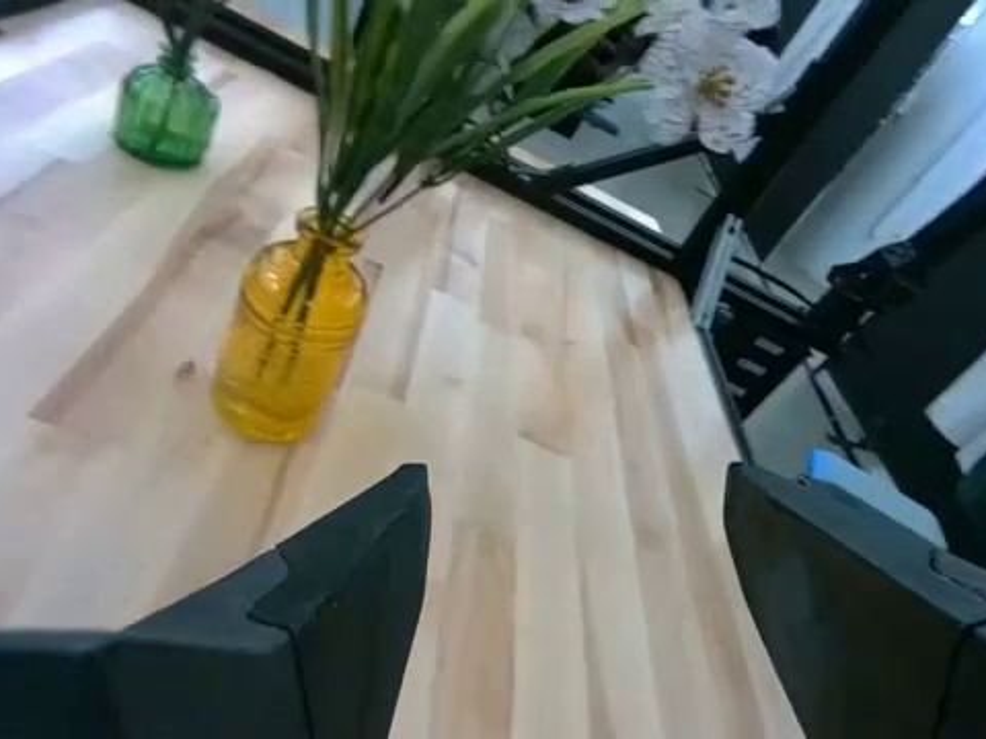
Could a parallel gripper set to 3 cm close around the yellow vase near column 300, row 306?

no

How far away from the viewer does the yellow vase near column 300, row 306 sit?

32.8 cm

